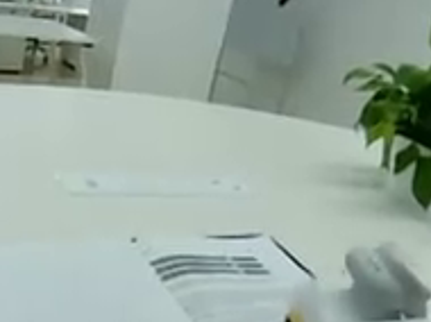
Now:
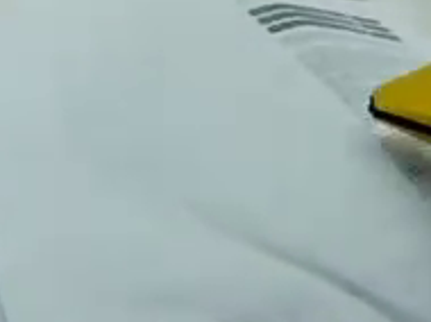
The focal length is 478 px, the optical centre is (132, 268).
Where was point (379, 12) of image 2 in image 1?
[259, 248]
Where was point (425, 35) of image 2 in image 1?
[296, 262]
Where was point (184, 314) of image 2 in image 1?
out of view
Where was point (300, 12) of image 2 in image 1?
[189, 261]
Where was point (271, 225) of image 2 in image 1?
out of view
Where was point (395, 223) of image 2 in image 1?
out of view
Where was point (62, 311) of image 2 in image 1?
out of view
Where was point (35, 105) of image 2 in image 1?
out of view
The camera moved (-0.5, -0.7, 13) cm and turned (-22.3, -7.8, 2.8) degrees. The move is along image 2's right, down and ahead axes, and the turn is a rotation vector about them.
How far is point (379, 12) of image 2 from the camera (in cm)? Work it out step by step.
Same point in image 1: (259, 248)
Lens distortion: too large to triangulate
Depth by eye ≈ 32.6 cm
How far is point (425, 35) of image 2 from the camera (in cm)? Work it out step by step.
Same point in image 1: (296, 262)
Lens distortion: too large to triangulate
Depth by eye ≈ 32.3 cm
